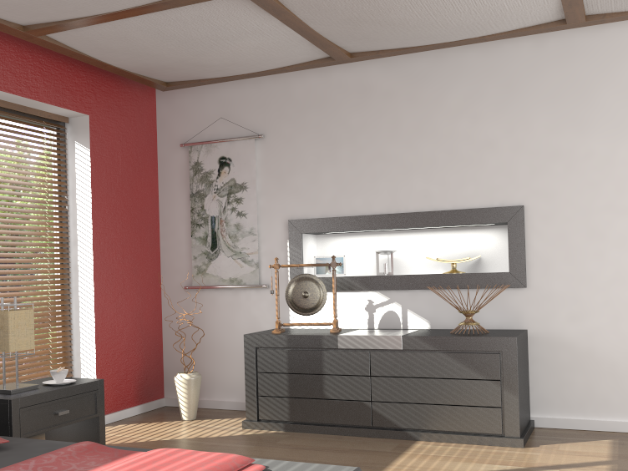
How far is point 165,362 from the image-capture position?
18.5 ft

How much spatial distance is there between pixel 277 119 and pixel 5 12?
206cm

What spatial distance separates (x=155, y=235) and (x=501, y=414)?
289 cm

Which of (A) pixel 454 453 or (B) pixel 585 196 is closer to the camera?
(A) pixel 454 453

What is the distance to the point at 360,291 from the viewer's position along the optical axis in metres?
5.05

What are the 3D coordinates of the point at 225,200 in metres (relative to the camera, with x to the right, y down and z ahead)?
(-0.65, -0.25, 5.45)

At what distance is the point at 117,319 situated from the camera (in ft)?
16.9

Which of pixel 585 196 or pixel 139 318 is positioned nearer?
pixel 585 196

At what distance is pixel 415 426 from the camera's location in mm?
4303

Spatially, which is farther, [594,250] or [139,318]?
[139,318]

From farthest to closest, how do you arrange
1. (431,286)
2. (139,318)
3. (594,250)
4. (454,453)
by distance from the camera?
(139,318)
(431,286)
(594,250)
(454,453)

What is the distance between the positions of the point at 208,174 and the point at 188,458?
3244 mm

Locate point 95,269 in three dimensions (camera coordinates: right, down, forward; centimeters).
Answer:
(-148, 23, 495)

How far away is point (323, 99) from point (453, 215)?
4.03ft

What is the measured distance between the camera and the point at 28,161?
185 inches

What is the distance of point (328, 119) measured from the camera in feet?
17.0

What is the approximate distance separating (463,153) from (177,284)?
233 centimetres

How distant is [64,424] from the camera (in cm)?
382

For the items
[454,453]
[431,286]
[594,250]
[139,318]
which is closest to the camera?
[454,453]

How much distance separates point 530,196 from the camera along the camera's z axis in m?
4.65

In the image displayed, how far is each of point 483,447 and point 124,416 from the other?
249cm

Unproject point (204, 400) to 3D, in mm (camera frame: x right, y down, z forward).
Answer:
(-821, 1234, 5467)

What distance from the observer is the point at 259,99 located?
17.7 ft
